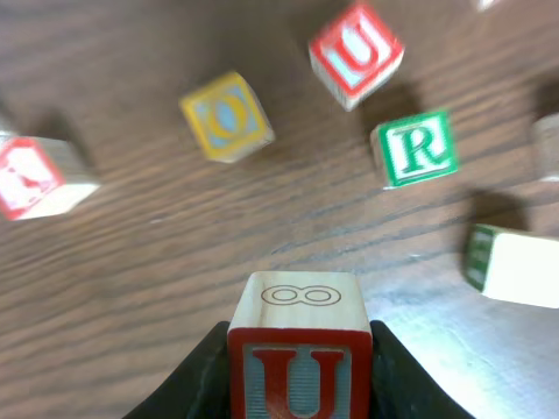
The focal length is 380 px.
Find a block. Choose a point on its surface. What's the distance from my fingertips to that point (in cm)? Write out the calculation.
Where the fingertips would meet: at (288, 343), depth ≈ 9.5 cm
Block: at (298, 331), depth ≈ 7.3 cm
Ahead = object depth - fingertip depth = 7.3 - 9.5 = -2.2 cm
Right of the fingertips ≈ 0.2 cm
Down from the fingertips ≈ -1.0 cm
Straight-line distance = √(ahead² + right² + down²) = √((-2.2)² + 0.2² + (-1.0)²) = 2.4 cm
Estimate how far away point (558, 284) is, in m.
0.161
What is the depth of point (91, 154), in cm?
20.6
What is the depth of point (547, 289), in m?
0.161
